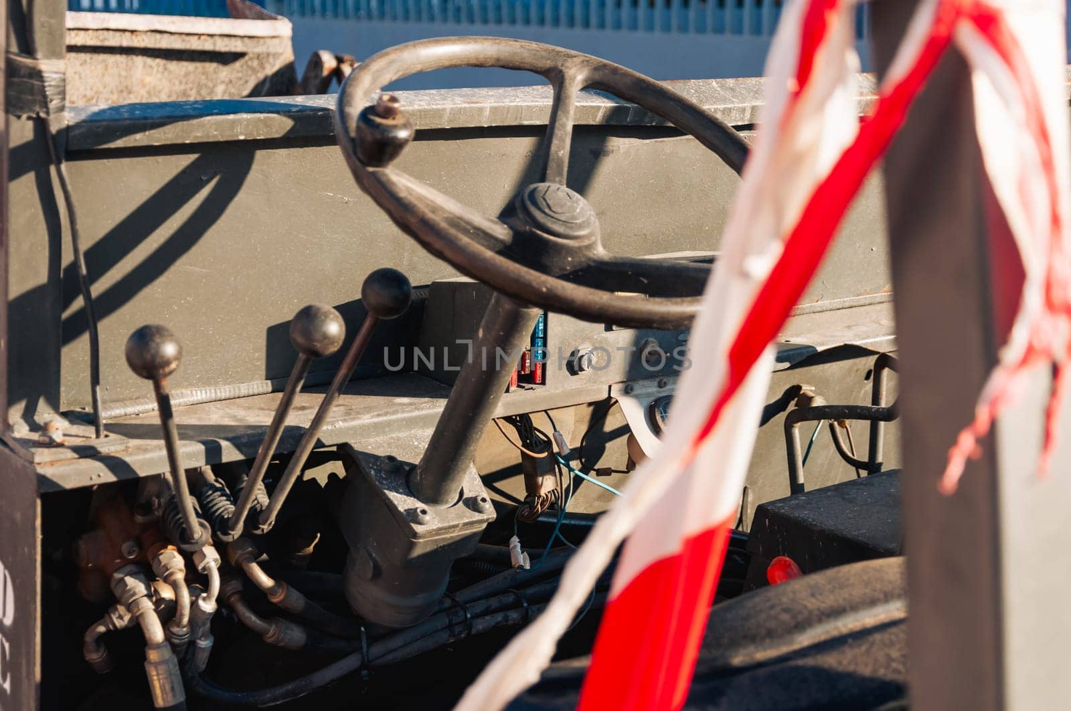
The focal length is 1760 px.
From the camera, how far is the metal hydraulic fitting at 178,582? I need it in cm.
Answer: 164.9 centimetres.
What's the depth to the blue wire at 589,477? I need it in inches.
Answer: 76.3 inches.
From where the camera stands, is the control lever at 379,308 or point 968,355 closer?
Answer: Point 968,355.
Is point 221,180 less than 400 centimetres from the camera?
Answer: Yep.
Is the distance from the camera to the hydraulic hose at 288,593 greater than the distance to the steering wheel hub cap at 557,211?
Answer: Yep.
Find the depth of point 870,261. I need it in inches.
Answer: 87.6 inches.
